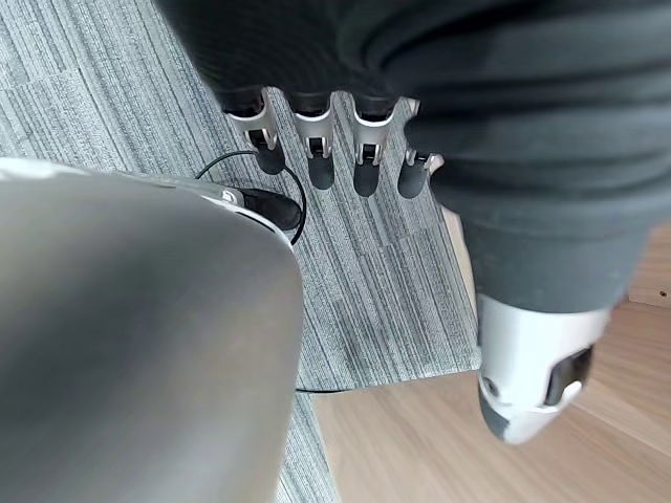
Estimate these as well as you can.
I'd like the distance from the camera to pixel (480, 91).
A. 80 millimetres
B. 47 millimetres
B
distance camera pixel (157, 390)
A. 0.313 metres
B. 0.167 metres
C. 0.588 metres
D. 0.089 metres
D
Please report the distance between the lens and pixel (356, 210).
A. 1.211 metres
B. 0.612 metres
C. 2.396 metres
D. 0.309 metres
B
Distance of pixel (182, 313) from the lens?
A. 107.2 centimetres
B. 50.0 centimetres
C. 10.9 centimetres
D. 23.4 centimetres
C
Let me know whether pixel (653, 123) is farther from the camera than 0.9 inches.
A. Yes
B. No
A
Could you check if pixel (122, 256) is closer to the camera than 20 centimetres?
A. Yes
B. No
A
